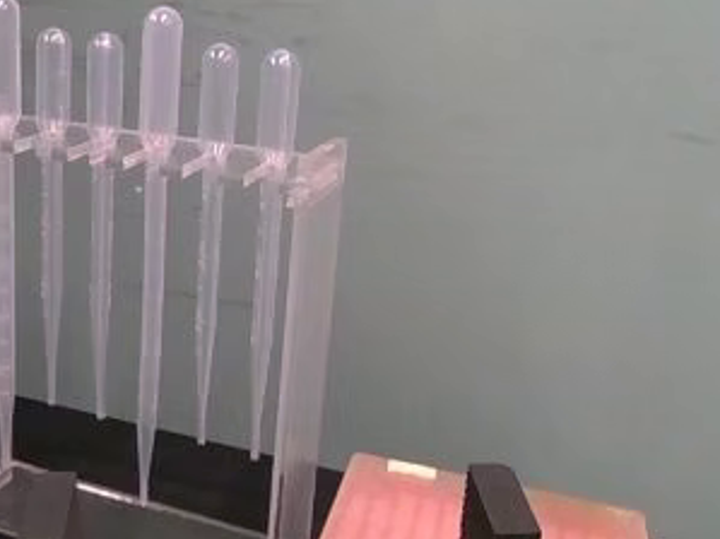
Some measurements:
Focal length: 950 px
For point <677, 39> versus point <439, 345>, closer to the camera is point <677, 39>.
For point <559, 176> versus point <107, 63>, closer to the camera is point <107, 63>.
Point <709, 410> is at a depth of 74.6 cm.
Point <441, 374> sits 78.1 cm from the camera.
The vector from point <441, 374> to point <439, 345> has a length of 2.5 cm.
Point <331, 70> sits 71.9 cm from the camera.
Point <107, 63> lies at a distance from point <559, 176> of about 43.9 cm.
